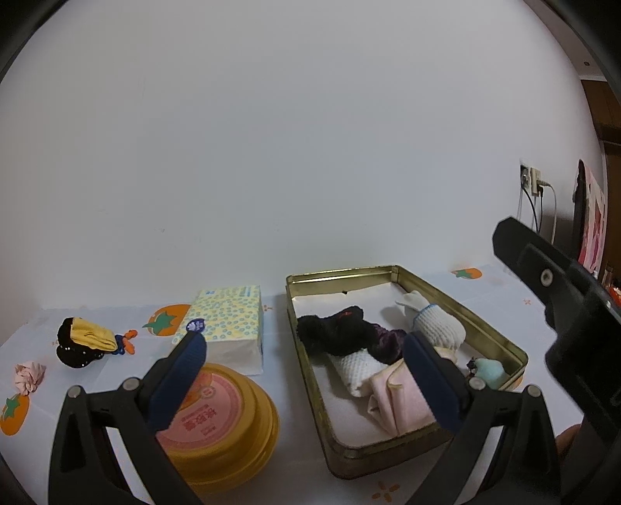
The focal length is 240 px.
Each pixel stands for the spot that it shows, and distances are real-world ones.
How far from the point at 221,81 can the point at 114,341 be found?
403 mm

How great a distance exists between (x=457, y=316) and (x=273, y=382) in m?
0.24

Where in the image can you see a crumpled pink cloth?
[29, 376]

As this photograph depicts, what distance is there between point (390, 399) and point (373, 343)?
0.197ft

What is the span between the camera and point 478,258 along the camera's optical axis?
1.568ft

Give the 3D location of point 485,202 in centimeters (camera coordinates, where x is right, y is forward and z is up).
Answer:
(42.3, 42.7, 14.1)

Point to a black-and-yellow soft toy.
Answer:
[84, 342]

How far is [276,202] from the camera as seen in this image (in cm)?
35.7

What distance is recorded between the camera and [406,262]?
0.44m

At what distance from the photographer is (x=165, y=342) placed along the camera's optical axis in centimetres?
26.9

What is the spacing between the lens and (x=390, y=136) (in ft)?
1.13

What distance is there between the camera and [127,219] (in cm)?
31.5

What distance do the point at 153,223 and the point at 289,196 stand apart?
0.748ft

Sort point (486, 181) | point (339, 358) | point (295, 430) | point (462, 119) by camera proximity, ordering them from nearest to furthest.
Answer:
point (295, 430), point (339, 358), point (462, 119), point (486, 181)

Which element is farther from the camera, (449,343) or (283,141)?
(283,141)

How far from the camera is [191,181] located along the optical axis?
320 mm

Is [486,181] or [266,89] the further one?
[486,181]

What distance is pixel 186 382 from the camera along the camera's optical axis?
7.8 cm

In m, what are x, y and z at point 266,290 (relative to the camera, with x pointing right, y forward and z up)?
(-0.067, 0.404, -0.048)

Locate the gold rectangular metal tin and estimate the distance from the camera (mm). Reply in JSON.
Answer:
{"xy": [501, 338], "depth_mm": 179}
